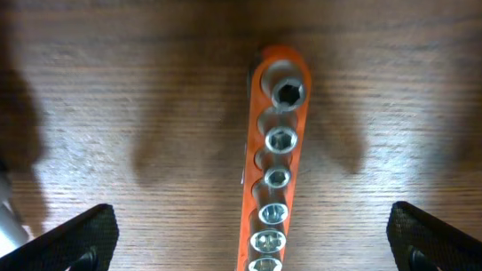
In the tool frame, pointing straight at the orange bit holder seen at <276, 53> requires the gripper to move up.
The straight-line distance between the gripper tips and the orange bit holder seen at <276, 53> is 0.054 m.
